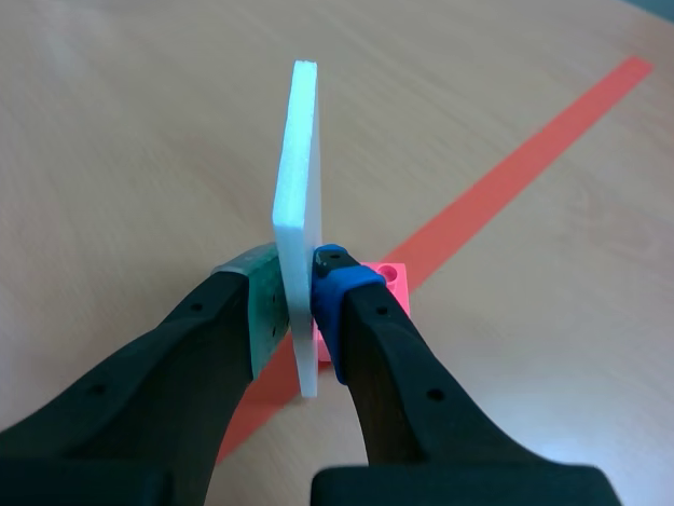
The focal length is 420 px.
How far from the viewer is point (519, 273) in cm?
19.6

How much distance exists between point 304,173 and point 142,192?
14.5 cm

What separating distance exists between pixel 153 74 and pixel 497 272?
0.746 ft

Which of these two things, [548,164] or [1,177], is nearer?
[1,177]

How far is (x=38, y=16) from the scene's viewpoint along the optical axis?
277 millimetres

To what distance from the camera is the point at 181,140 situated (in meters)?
0.22

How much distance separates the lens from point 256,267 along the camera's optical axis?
0.11 meters

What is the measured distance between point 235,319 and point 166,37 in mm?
259

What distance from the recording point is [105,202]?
0.20m

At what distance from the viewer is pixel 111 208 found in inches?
7.64

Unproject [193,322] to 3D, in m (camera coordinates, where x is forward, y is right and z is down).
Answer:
(0.084, -0.029, 0.014)

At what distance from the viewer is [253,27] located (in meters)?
0.30

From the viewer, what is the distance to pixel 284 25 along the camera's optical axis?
301mm

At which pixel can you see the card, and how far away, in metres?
[300, 210], 0.080 metres

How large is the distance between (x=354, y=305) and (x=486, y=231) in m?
0.14

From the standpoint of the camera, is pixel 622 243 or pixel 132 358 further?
pixel 622 243

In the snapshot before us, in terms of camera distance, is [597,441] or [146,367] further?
[597,441]

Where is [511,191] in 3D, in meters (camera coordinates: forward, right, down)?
(0.227, 0.095, -0.033)
